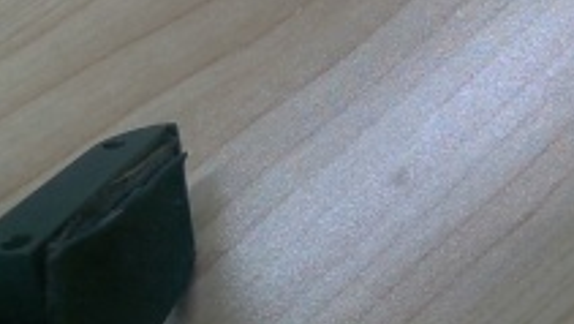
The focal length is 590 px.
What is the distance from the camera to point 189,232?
0.334 ft

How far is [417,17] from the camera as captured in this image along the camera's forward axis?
11.5 cm

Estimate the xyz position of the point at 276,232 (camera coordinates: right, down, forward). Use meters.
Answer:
(-0.001, 0.012, 0.105)

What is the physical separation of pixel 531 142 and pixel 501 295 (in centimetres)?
2.9

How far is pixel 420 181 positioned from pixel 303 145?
2.2cm

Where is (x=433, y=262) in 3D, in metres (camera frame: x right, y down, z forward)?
(0.025, 0.017, 0.099)

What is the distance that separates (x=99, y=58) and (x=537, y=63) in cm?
8.4

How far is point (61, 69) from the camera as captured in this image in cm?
12.2

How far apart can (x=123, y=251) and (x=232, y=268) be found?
2.9 cm

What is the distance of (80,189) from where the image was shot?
0.253ft

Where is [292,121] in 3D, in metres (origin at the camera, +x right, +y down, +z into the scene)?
(0.001, -0.007, 0.111)

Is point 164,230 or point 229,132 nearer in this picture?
point 164,230

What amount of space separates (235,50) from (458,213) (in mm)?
53

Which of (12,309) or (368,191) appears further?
(368,191)

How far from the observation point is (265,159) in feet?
0.360

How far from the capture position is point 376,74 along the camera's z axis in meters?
0.112

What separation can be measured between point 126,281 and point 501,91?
7.2cm

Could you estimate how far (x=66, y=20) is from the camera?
0.412 feet

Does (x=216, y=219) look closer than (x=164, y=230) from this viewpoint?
No

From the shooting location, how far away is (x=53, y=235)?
6.9cm

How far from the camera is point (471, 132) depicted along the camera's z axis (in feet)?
0.346
